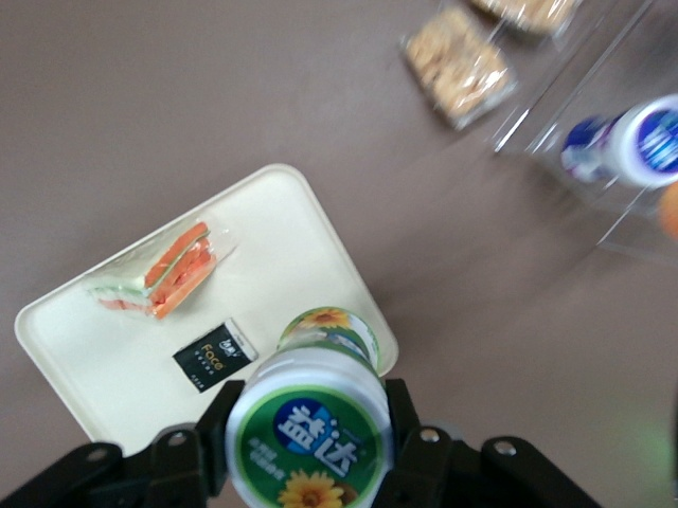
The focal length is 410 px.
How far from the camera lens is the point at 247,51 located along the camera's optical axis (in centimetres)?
41.5

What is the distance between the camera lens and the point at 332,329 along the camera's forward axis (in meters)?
0.17

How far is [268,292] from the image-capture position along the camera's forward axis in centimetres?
45.9

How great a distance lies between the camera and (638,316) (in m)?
0.46

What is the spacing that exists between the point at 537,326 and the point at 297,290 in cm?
27.7

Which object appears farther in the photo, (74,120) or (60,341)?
(60,341)

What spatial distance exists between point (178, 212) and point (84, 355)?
0.679 ft

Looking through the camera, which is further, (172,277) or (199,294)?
(199,294)

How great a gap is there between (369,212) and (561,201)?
0.683 ft

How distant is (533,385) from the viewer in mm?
477

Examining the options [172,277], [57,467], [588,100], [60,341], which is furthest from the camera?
[60,341]

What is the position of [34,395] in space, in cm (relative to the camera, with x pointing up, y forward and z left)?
(-16.9, 48.5, 37.1)

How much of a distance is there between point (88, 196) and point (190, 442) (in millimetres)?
431

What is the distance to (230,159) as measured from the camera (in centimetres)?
43.5

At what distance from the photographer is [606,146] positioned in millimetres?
281

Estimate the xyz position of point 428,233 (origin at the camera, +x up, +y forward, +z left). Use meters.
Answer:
(0.023, 0.446, -0.093)

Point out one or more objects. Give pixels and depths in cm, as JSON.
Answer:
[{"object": "small black packet", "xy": [213, 355], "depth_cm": 44.4}, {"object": "tray", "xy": [285, 245], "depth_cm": 44.9}, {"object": "wrapped sandwich", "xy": [159, 274], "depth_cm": 37.7}]

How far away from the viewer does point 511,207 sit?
440 millimetres
